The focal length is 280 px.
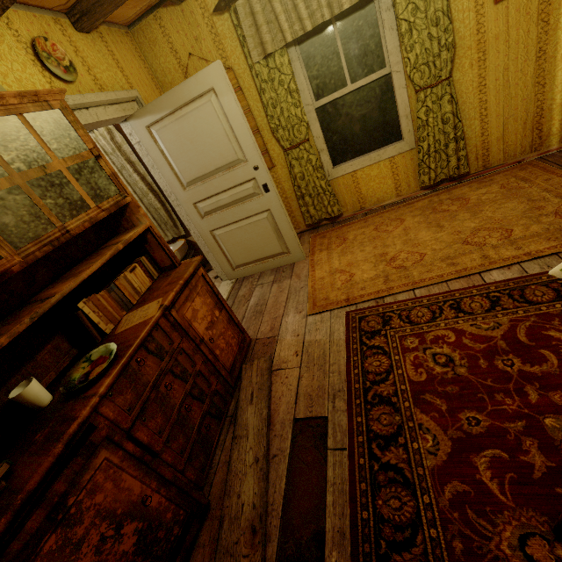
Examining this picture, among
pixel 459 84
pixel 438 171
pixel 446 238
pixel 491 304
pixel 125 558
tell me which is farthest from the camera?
pixel 438 171

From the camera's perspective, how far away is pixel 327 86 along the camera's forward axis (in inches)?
124

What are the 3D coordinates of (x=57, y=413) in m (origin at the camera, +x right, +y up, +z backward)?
(-1.01, -0.60, -1.27)

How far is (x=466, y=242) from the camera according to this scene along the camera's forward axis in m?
2.49

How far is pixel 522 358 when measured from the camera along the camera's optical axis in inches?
61.2

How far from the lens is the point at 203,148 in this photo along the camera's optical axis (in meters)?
2.84

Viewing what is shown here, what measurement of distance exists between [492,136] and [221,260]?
3417mm

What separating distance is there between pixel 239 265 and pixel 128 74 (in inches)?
90.9

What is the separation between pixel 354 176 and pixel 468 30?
63.7 inches

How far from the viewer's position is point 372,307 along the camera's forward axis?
234cm

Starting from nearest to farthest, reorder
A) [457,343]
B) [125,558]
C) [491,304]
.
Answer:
1. [125,558]
2. [457,343]
3. [491,304]

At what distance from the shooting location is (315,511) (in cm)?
142

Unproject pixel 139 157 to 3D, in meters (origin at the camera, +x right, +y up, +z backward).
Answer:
(-1.96, 1.71, -3.89)

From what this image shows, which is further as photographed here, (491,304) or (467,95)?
(467,95)

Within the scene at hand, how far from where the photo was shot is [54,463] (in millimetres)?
1062

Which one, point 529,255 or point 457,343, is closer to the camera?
point 457,343

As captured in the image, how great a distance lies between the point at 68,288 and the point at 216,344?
105 cm

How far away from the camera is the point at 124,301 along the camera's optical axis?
6.22 feet

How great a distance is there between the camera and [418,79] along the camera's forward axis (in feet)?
9.29

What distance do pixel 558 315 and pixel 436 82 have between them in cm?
249

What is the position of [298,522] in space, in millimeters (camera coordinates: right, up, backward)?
(86, -1210, -1411)

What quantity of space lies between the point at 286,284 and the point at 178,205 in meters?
1.57

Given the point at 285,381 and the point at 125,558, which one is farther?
the point at 285,381
